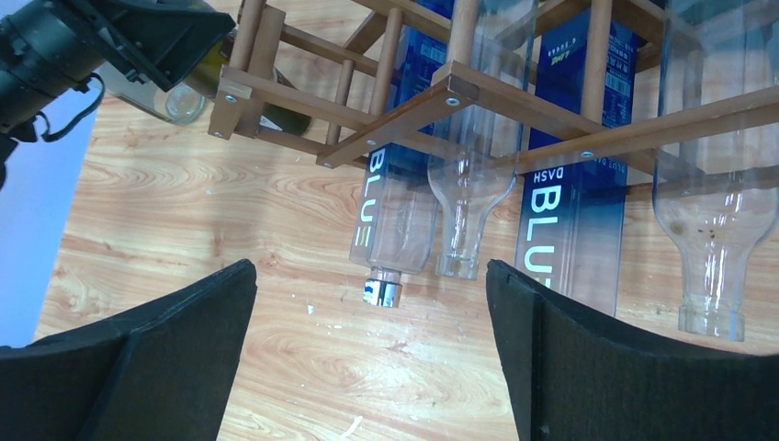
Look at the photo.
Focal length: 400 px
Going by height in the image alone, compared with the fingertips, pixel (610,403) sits lower.
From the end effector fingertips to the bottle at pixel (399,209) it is 20.6 cm.
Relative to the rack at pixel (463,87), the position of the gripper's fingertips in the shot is lower.
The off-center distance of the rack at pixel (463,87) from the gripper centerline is 4.6 cm to the right.
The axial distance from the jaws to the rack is 10.4 cm.
